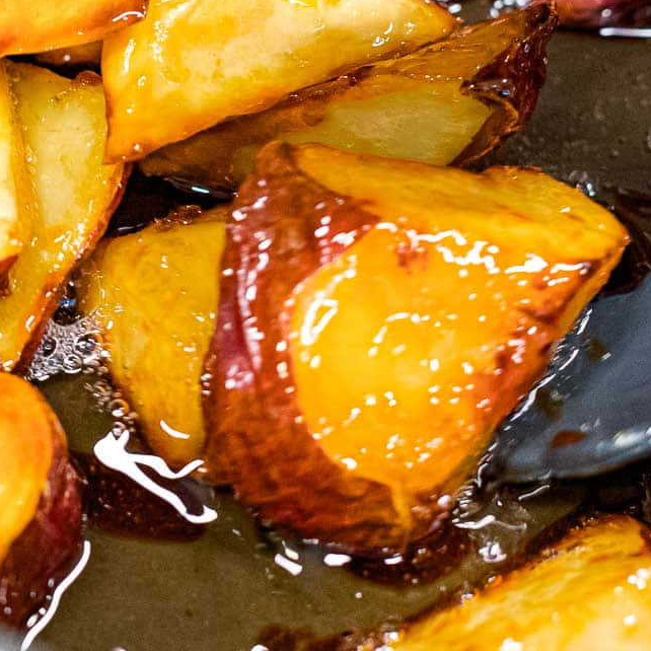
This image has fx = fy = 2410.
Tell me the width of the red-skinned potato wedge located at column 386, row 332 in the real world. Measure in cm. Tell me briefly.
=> Best guess: 3.7 cm.
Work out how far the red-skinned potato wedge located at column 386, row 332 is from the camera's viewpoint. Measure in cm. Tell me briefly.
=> It's 26.0 cm away.
